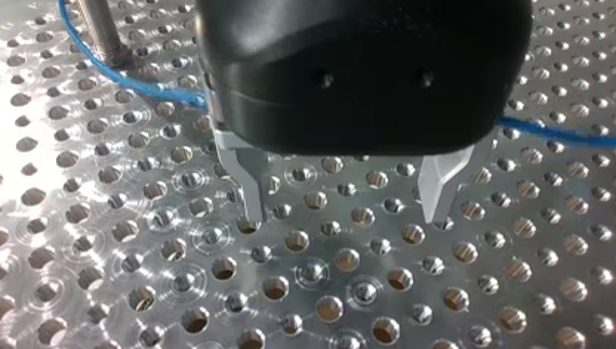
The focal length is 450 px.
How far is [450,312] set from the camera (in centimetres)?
15.5

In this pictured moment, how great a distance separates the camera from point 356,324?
151 millimetres

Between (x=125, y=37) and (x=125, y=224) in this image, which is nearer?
(x=125, y=224)

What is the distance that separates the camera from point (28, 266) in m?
0.157

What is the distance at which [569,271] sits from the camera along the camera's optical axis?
0.545 ft

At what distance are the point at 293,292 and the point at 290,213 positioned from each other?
0.032m

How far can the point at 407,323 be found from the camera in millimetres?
152

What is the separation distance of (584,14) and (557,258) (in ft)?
0.581

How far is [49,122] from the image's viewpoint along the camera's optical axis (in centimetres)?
19.8

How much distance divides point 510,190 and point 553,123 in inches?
1.98

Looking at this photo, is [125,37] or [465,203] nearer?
[465,203]

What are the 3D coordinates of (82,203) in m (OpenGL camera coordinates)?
(-0.086, -0.011, -0.174)

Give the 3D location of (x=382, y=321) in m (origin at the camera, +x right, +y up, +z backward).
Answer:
(0.026, -0.051, -0.153)

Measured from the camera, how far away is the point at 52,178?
18.0 cm

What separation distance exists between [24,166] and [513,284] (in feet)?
0.638

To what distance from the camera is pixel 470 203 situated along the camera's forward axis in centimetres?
18.3

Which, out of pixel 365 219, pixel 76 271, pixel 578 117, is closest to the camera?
pixel 76 271
